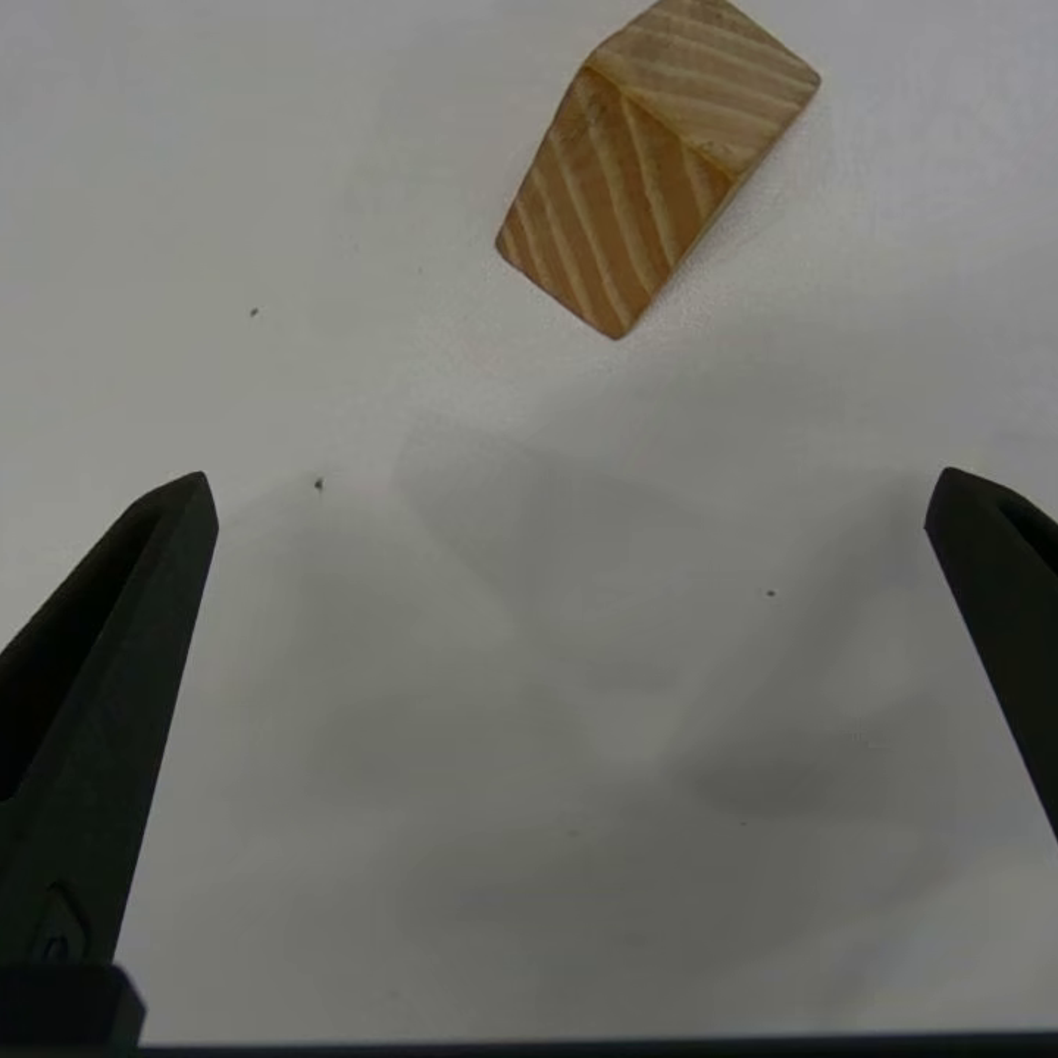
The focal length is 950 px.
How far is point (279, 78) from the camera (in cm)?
14.6
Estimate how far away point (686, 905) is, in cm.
15.8
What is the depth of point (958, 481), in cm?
11.5
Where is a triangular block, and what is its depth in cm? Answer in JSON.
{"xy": [657, 207], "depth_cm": 12.6}
